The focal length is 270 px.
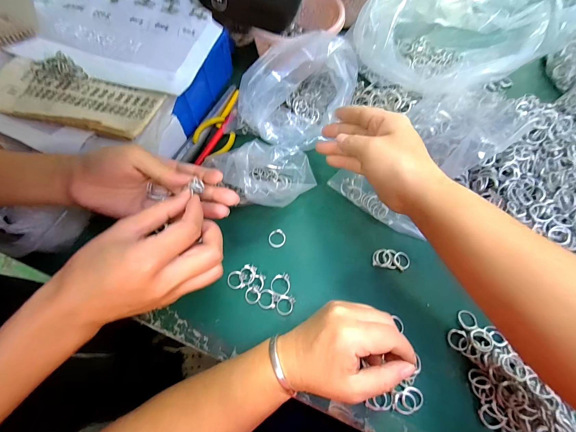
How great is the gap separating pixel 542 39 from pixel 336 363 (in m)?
0.44

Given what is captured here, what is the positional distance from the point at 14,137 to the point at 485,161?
1.745 ft

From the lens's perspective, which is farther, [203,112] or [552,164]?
[203,112]

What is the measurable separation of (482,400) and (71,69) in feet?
1.89

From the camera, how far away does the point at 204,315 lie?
0.31 m

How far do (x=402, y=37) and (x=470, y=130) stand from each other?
0.855 ft

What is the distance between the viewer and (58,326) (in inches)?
7.39

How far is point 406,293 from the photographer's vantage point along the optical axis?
32.6cm

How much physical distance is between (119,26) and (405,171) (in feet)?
1.34

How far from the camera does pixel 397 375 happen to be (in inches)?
8.75

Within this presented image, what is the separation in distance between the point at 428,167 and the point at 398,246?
14.8cm

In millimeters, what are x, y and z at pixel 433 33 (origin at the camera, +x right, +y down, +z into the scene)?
(255, -320, 481)

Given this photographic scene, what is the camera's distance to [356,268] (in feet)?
1.10

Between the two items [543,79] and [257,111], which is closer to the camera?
[257,111]

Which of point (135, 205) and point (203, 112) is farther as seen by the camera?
point (203, 112)

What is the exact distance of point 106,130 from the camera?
0.941ft

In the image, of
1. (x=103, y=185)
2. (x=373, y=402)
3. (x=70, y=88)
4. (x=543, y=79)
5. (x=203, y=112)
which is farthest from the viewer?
(x=543, y=79)

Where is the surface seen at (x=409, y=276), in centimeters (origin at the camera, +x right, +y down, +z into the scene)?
(14.8, 7.4, 33.3)

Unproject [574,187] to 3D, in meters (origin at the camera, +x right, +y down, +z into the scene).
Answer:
(0.327, -0.033, 0.313)

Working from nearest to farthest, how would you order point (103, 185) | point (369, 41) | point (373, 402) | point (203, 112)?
1. point (103, 185)
2. point (373, 402)
3. point (369, 41)
4. point (203, 112)

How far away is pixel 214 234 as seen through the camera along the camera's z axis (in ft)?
0.73

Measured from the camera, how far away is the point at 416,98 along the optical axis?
377 mm

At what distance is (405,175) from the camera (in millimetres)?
220
